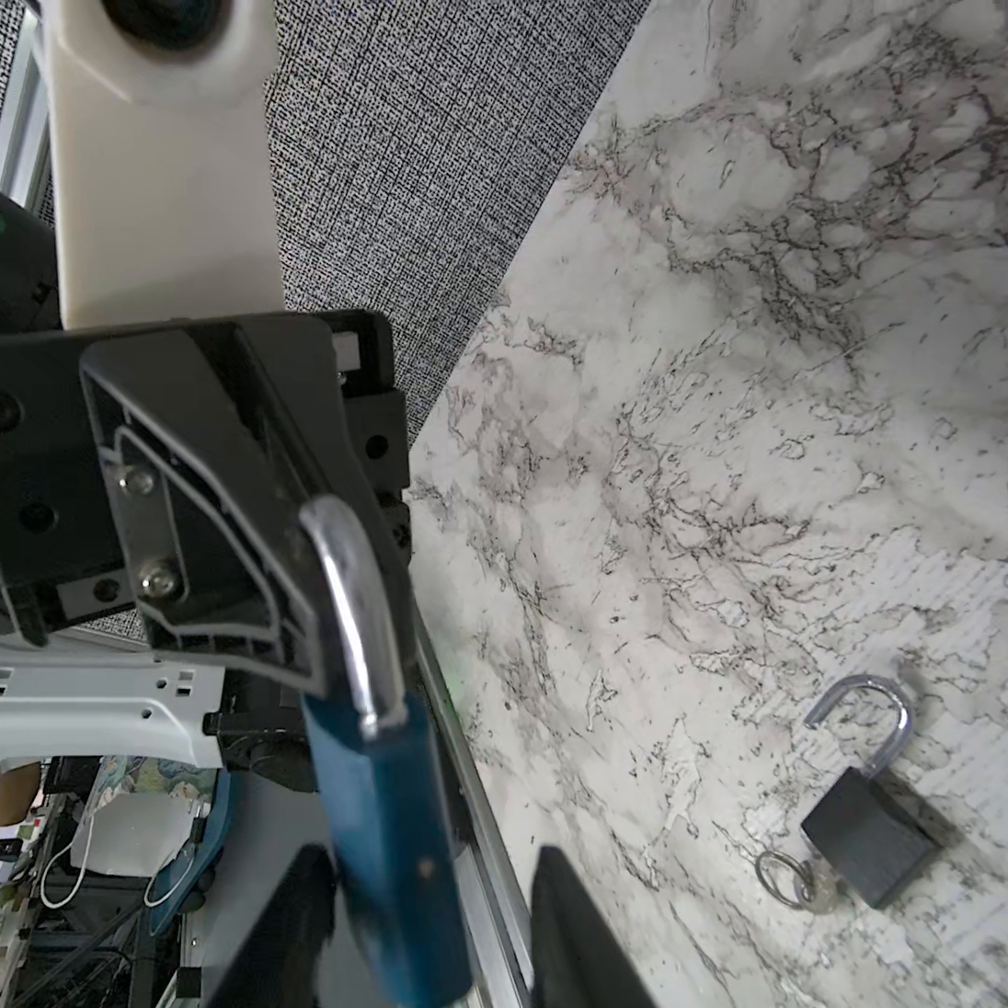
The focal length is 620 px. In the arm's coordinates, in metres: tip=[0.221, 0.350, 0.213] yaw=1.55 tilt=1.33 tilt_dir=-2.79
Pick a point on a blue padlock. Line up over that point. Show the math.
Blue padlock: pixel (397, 861)
Spot straight below the gripper: (975, 950)
Error right in the image ≈ 0.015 m (measured parallel to the ground, though from here the point appears left of the landing spot)
Error up in the image ≈ -0.002 m
Image right, in the arm's axes = (cos(yaw), sin(yaw)) = (cos(1.55), sin(1.55)) = (0.021, 1.000)
Image up, in the arm's axes = (-sin(yaw), cos(yaw)) = (-1.000, 0.021)
Move = error right × image right + error up × image up = 0.015 × (0.021, 1.000) + (-0.002) × (-1.000, 0.021) = (0.002, 0.015) m
Target = tip + move = (0.221, 0.350) + (0.002, 0.015) = (0.223, 0.365) m
Distance to move = √(0.002² + 0.015²) = 0.015 m
Lined up to begin with (within 0.02 m)? 0.015 < 0.02, so yes
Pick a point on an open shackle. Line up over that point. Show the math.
Open shackle: pixel (903, 713)
Spot straight below the gripper: (975, 950)
Error right in the image ≈ 0.013 m (measured parallel to the ground, though from here the point appears left of the landing spot)
Error up in the image ≈ 0.062 m
Image right, in the arm's axes = (cos(yaw), sin(yaw)) = (cos(1.55), sin(1.55)) = (0.021, 1.000)
Image up, in the arm's axes = (-sin(yaw), cos(yaw)) = (-1.000, 0.021)
Move = error right × image right + error up × image up = 0.013 × (0.021, 1.000) + 0.062 × (-1.000, 0.021) = (-0.062, 0.014) m
Target = tip + move = (0.221, 0.350) + (-0.062, 0.014) = (0.159, 0.364) m
Distance to move = √((-0.062)² + 0.014²) = 0.064 m
Lined up to begin with (within 0.02 m)? 0.064 ≥ 0.02, so no
